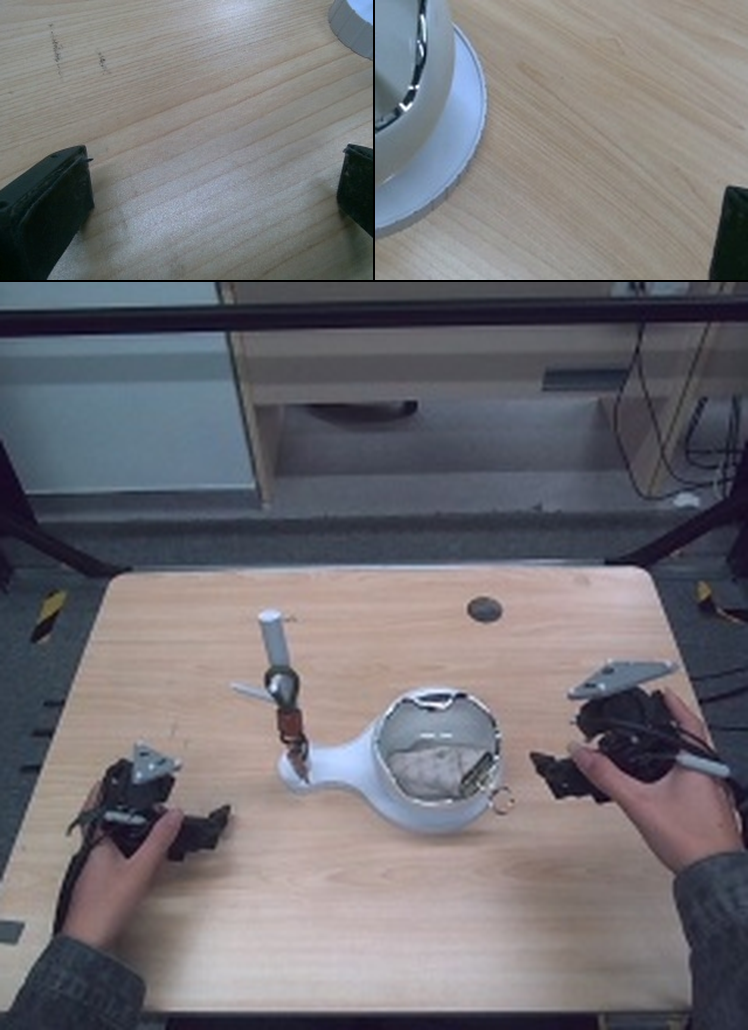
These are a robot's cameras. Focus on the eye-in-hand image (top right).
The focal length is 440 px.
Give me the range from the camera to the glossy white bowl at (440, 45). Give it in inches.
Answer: 6.3 in
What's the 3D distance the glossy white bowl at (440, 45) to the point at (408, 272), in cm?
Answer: 11.5 cm
